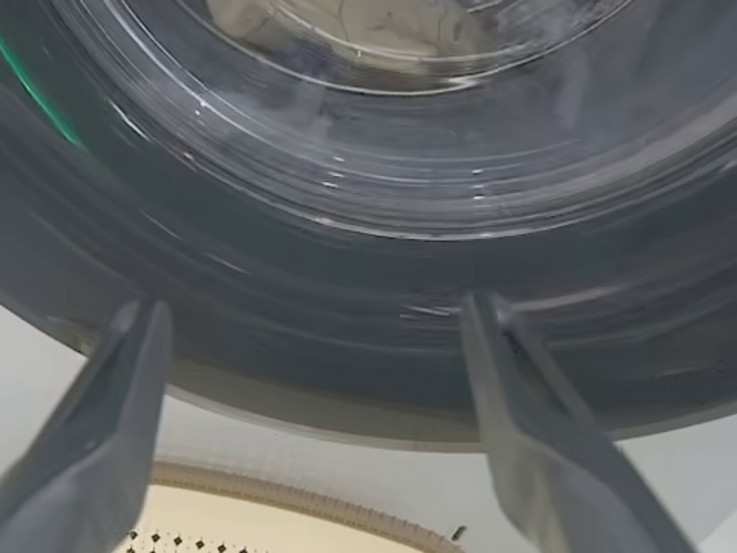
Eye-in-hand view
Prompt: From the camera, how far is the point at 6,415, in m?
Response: 0.363 m.

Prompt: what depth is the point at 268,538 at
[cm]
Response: 38.9 cm.

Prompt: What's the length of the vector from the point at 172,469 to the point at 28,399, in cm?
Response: 7.7 cm.

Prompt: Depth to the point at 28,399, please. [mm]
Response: 356 mm.

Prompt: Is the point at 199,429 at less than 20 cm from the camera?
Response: Nope.

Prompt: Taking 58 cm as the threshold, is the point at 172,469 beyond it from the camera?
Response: Nope.

